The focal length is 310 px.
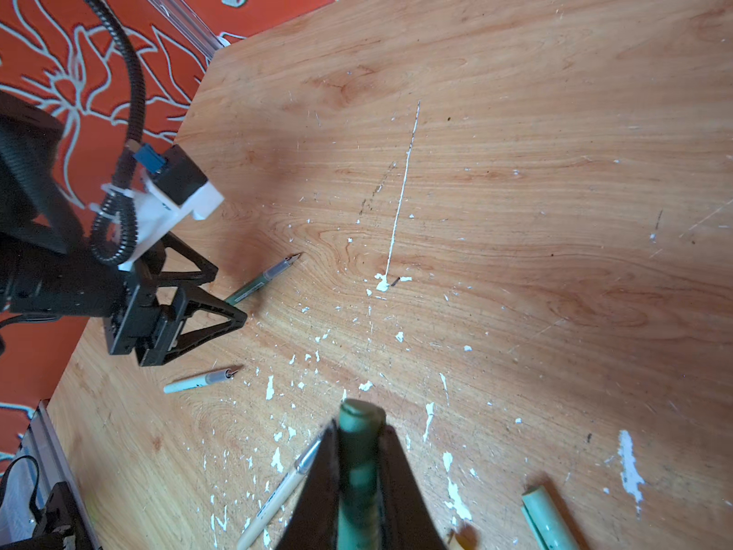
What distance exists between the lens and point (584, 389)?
175 mm

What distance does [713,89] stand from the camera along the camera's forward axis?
7.28 inches

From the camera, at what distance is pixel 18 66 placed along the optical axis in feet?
1.49

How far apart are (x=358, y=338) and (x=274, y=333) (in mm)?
98

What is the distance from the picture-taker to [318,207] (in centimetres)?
32.8

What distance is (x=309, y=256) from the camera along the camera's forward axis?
0.31 metres

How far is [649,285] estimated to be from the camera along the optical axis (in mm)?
174

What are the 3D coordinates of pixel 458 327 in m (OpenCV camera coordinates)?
(0.064, 0.034, 0.218)

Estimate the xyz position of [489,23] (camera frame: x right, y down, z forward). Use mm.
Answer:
(115, -221, 285)

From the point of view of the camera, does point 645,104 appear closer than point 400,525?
No

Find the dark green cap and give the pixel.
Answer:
[361, 418]

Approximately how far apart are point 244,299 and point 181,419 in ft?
0.46

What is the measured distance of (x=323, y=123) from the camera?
36.8cm

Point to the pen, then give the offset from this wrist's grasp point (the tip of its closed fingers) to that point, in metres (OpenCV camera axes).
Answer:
[258,283], offset (-0.115, -0.039, 0.237)

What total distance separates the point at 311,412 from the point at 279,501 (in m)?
0.06

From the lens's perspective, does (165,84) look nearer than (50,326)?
No

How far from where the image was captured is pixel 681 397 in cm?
15.6

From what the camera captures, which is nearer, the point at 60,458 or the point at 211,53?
the point at 60,458
